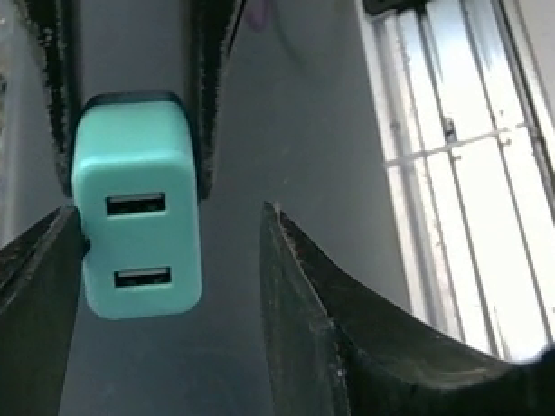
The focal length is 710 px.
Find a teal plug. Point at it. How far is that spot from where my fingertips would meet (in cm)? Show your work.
Where the fingertips would meet: at (167, 218), depth ≈ 14.9 cm
Teal plug: at (132, 174), depth ≈ 14.5 cm
Forward = object depth − fingertip depth = 14.5 − 14.9 = -0.4 cm
Right of the fingertips ≈ -0.7 cm
Down from the fingertips ≈ -0.9 cm
Distance = √(forward² + right² + down²) = √((-0.4)² + (-0.7)² + (-0.9)²) = 1.2 cm
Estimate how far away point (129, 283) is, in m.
0.156
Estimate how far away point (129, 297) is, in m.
0.155
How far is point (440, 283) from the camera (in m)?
0.412
